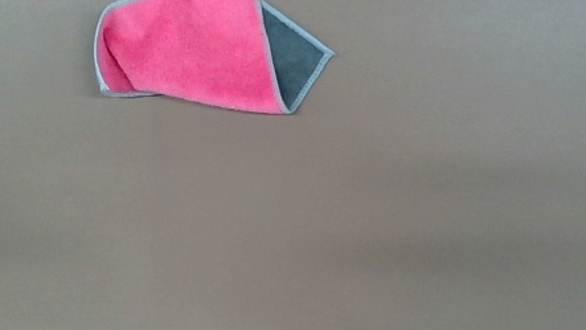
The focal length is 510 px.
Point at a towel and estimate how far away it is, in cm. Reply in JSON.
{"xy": [197, 37], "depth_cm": 51.7}
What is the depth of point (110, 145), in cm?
56.0
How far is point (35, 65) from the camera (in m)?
0.53
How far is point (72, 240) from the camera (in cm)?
58.9
